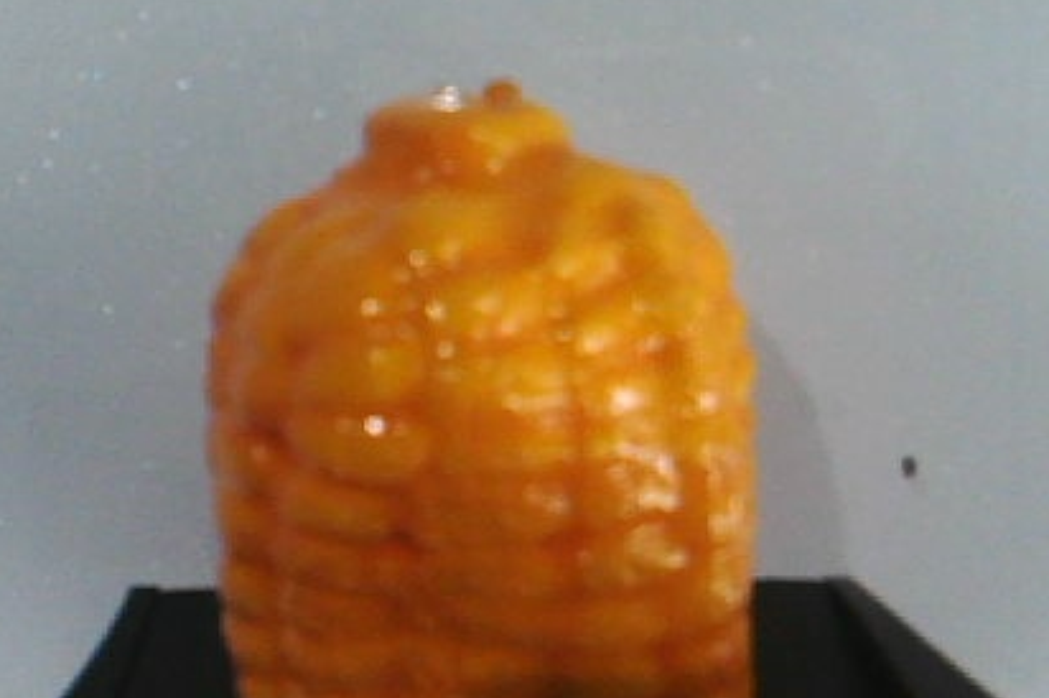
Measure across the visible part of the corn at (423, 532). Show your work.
Physical span: about 3.6 cm
Edge pixels: (222, 532), (752, 532)
Apparent span = 752 - 222 = 530 px
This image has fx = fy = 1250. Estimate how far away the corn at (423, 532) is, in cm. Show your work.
Depth = focal length * physical span / apparent span = 1250 * 3.6 / 530 = 8.5 cm
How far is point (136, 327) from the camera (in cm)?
12.8
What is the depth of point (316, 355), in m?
0.080
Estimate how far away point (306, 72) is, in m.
0.121
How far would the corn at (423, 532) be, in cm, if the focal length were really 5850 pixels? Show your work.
Depth = focal length * physical span / apparent span = 5850 * 3.6 / 530 = 39.7 cm
